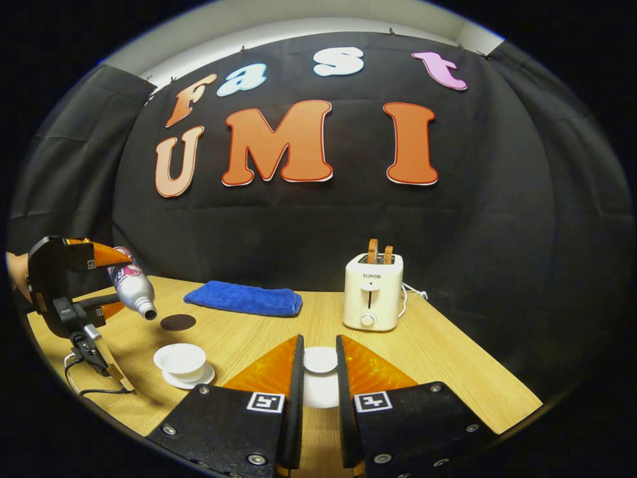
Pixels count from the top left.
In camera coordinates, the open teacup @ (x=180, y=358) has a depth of 0.20m.
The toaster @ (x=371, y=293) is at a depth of 0.39m.
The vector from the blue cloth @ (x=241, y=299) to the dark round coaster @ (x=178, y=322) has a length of 0.20m.
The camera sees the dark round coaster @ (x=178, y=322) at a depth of 0.40m.
